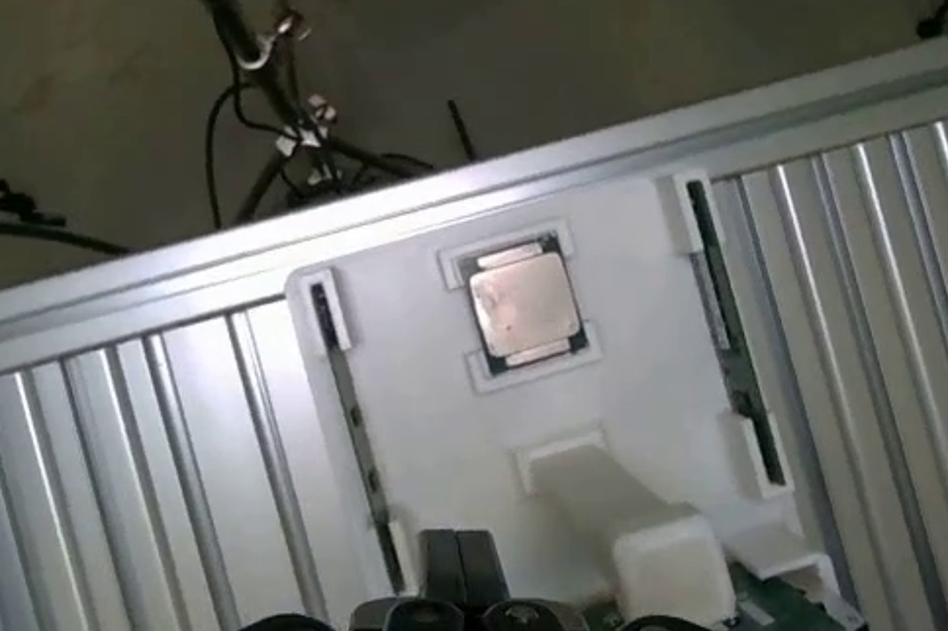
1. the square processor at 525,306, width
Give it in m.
0.043 m
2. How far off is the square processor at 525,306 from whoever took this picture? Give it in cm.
33.6 cm
